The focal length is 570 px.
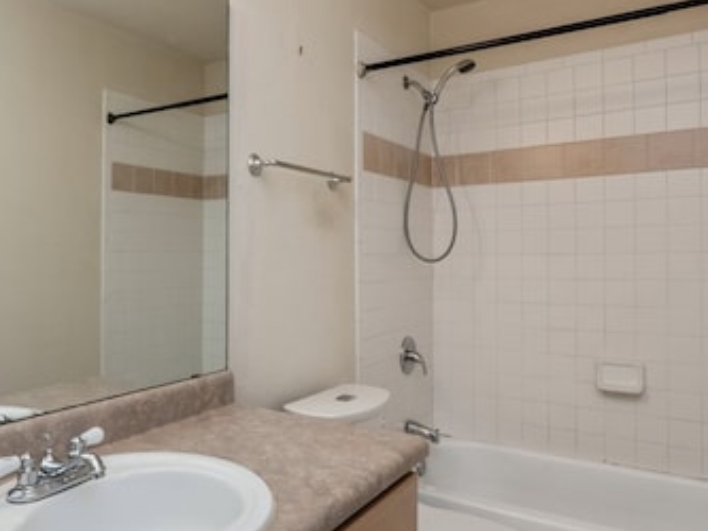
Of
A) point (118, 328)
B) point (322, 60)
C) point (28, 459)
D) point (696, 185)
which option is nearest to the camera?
point (28, 459)

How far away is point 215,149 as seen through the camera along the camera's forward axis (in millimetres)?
1451

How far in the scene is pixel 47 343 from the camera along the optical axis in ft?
3.50

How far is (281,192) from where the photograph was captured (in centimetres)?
169

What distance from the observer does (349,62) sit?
6.74 ft

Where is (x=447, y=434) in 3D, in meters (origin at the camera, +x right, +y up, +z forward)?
(0.40, -0.76, 2.68)

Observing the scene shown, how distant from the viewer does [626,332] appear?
7.93ft

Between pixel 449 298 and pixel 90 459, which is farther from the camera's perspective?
pixel 449 298

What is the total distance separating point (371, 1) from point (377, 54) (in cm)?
20

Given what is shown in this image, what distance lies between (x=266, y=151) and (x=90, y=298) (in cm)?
68

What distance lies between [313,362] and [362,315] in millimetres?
348

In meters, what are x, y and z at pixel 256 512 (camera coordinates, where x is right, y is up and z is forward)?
(-0.15, -0.36, 0.83)

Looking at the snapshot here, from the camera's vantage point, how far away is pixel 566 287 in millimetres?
2502

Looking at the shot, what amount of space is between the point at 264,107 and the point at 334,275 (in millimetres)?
629

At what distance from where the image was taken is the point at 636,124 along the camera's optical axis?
238 cm

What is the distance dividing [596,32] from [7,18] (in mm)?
2232

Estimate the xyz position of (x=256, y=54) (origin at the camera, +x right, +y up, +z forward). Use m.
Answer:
(-0.29, 0.60, 1.57)

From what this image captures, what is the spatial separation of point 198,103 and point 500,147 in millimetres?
1588

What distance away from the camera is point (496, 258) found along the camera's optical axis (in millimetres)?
2625

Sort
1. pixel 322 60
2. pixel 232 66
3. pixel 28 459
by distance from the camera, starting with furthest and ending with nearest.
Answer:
pixel 322 60 → pixel 232 66 → pixel 28 459

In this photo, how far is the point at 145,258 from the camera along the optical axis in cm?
129

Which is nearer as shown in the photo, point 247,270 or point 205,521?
point 205,521

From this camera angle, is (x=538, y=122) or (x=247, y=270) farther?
(x=538, y=122)
